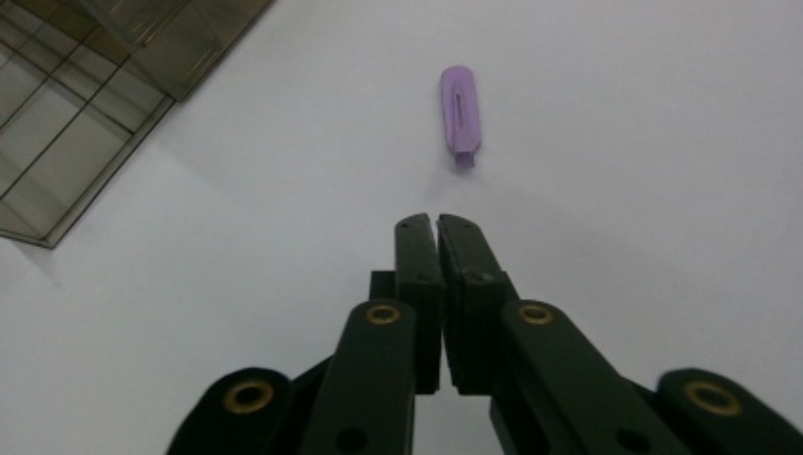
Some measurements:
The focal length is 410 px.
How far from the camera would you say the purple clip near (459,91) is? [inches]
~7.2 inches

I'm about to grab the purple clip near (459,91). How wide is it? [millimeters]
~15 millimeters

